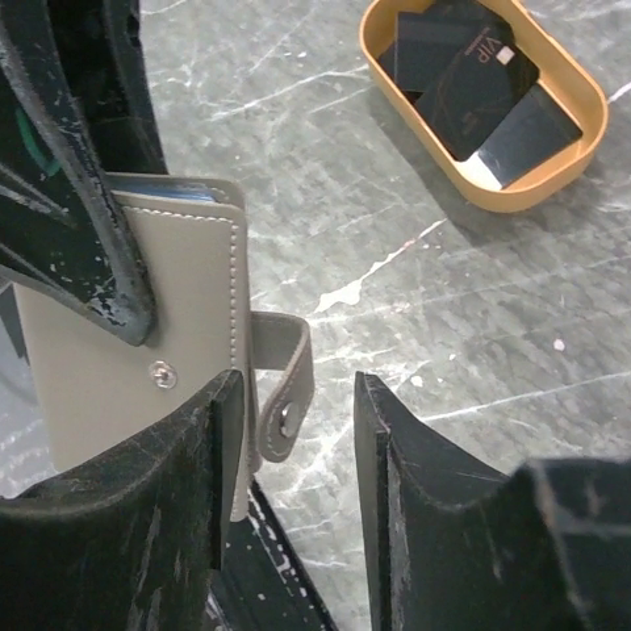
(1) How far must I translate sideways so my jaws align with the orange tray @ (567, 82), in cm? No need to be exact. Answer in a sentence.
Solution: The left/right displacement of the orange tray @ (567, 82) relative to the tool tip is 17cm right.
(2) how far till the fingertips are even with the orange tray @ (567, 82)
Use cm. No need to be exact. Answer in a sentence.
Solution: Moving straight along its axis, the tool tip reaches the level of the orange tray @ (567, 82) after 29cm.
